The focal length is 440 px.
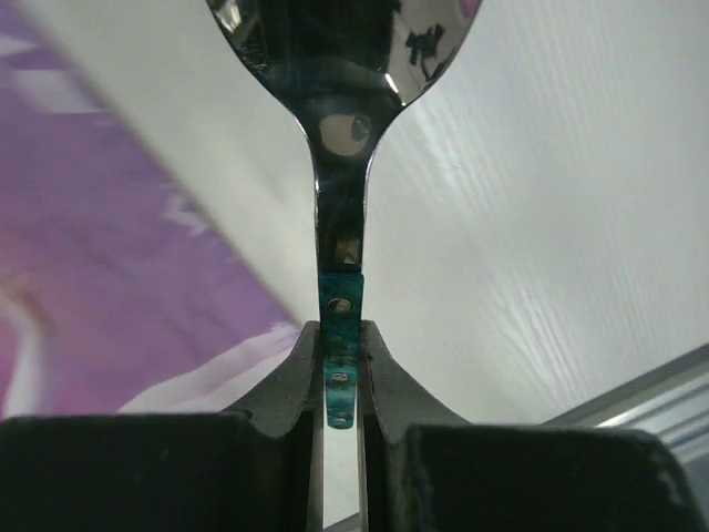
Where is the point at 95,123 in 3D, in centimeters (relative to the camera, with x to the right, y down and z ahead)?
(-10.7, -6.1, 17.8)

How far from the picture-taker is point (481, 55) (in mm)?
186

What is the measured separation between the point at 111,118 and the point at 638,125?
0.243 metres

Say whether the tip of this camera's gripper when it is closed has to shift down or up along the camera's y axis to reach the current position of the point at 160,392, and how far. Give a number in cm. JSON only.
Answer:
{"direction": "down", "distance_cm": 5.1}

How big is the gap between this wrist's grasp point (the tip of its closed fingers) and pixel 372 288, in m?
0.089

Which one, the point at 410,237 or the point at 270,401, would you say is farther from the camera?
the point at 410,237

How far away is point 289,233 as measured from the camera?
0.706 feet

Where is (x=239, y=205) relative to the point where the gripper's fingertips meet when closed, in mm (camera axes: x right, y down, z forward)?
(-50, -50, 56)

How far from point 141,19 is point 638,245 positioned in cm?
27.0

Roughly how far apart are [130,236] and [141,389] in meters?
0.097

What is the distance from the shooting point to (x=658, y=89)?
0.665ft

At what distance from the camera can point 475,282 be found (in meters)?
0.243

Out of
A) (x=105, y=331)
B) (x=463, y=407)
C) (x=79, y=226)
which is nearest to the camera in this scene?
(x=79, y=226)

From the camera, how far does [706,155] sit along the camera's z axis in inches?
8.78

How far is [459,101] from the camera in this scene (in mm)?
194

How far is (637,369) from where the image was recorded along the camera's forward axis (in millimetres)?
297

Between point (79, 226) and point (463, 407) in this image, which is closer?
point (79, 226)

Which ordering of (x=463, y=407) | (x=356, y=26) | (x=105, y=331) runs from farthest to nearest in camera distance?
(x=463, y=407) → (x=105, y=331) → (x=356, y=26)

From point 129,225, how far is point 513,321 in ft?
0.708

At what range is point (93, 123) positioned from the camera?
178 mm

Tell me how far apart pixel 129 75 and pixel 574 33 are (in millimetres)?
188

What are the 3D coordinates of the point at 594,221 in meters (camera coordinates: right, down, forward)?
(0.130, -0.026, 0.234)

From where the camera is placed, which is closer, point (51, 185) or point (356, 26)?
point (356, 26)

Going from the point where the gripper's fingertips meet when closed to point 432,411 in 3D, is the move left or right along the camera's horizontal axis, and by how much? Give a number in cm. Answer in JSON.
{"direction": "right", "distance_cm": 1.7}

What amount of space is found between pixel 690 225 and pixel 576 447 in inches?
10.87

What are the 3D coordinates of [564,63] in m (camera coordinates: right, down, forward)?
(0.094, -0.092, 0.192)

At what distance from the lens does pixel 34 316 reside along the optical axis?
0.709ft
